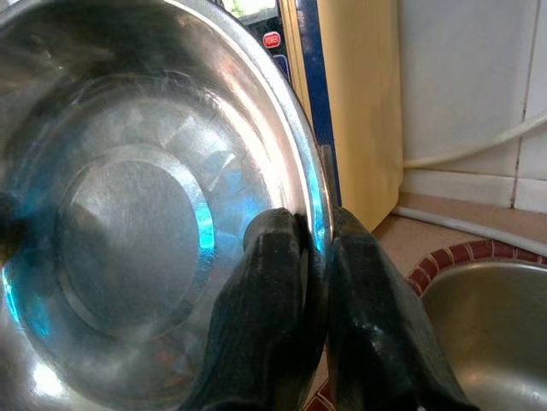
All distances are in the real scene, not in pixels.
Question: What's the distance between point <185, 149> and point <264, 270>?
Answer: A string stretched from point <185, 149> to point <264, 270> would measure 3.0 inches.

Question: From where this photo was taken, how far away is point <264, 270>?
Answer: The depth of point <264, 270> is 2.5 inches.

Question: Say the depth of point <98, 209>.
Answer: Measured from the camera, point <98, 209> is 5.5 inches away.

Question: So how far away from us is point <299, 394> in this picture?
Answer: In this image, the depth of point <299, 394> is roughly 2.6 inches.

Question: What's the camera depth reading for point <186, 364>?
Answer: Point <186, 364> lies at roughly 4.8 inches from the camera.

